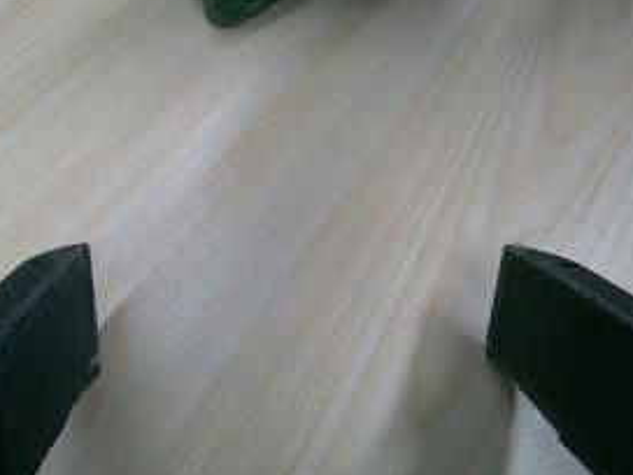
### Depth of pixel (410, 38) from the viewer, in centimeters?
15.2 cm

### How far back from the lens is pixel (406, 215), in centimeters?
12.2 cm

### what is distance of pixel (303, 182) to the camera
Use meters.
0.124 m

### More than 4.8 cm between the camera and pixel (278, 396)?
Yes

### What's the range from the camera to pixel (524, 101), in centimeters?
14.5 cm

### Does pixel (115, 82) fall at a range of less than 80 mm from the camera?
No

